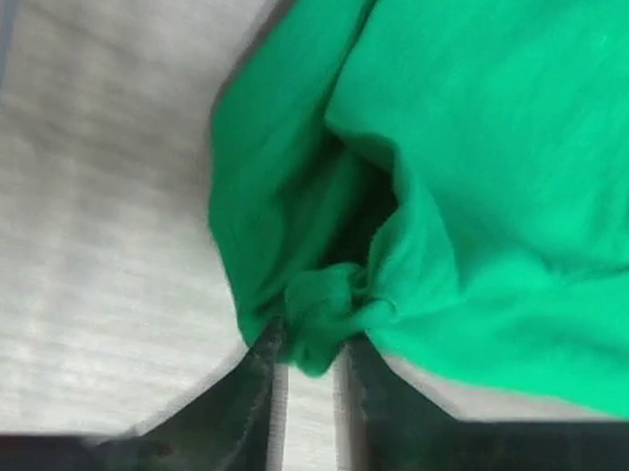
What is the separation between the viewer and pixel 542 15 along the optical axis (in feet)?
0.66

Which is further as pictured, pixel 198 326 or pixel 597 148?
pixel 597 148

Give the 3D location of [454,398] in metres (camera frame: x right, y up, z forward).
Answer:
(0.061, -0.072, 0.270)

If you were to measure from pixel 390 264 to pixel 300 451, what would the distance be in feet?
0.39

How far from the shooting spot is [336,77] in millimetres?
182

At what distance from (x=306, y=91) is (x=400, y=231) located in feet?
0.16

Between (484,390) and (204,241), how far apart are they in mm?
153

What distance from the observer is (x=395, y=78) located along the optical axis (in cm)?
19.0

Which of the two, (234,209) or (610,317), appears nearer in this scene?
(234,209)

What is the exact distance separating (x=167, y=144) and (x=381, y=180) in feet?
0.20

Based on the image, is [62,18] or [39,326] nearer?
[62,18]

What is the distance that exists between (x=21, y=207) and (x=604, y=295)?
228mm

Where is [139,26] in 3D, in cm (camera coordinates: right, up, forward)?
(-4.5, 5.4, 16.2)

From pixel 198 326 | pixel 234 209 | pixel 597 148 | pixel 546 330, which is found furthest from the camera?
pixel 546 330

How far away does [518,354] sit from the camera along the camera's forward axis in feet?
0.85

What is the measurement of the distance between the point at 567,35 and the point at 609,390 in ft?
0.60

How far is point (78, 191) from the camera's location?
0.17m

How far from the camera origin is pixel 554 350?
27.1 centimetres

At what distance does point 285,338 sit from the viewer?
0.15 meters

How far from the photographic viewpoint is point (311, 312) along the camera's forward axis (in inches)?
5.95

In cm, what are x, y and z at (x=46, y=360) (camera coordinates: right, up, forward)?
(-8.1, -3.8, 19.0)

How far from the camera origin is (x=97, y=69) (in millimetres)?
162

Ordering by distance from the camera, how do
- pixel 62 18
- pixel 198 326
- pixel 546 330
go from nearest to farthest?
pixel 62 18 < pixel 198 326 < pixel 546 330
